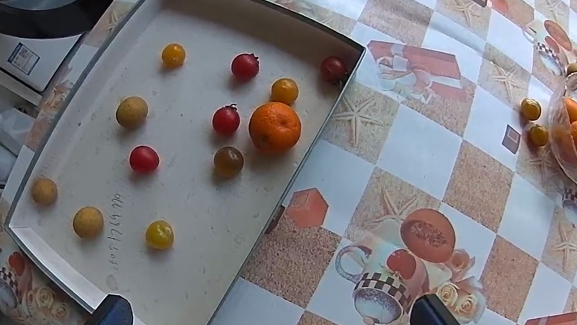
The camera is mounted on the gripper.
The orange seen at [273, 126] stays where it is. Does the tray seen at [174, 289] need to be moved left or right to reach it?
Right

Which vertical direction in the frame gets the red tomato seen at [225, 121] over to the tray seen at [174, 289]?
Down

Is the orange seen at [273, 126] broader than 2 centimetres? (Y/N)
Y

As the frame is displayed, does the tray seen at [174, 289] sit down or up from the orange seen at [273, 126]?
Down

